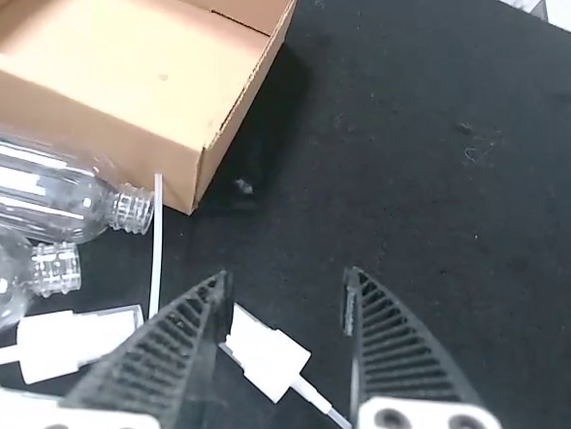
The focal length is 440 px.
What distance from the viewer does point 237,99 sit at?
173mm

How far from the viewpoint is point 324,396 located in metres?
0.180

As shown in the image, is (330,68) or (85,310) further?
(330,68)

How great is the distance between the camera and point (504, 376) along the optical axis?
0.202 metres

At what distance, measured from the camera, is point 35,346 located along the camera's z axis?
14.8 centimetres

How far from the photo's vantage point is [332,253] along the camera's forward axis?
20.8 cm

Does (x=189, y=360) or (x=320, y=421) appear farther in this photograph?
(x=320, y=421)

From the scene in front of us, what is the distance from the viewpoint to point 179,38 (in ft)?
0.802

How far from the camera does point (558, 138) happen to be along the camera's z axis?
0.921ft

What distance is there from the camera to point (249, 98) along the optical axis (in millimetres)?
206

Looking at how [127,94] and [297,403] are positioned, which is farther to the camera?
[127,94]

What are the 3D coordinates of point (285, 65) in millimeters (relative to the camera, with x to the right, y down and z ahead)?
(0, -86, 253)

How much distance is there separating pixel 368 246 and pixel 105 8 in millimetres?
194

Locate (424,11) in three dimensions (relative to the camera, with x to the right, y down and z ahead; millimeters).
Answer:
(95, -140, 306)

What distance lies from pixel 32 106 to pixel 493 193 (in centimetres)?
22.8

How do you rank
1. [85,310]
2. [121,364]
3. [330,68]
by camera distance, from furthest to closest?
[330,68]
[85,310]
[121,364]

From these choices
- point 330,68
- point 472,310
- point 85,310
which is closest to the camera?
point 85,310

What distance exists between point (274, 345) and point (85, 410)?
10.6cm

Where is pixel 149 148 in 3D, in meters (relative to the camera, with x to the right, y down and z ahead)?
(-0.050, -0.024, 0.160)

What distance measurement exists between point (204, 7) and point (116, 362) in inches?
9.01

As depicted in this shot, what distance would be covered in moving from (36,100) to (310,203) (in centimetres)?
12.4

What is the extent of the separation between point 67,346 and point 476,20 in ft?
1.060

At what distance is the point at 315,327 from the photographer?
191mm
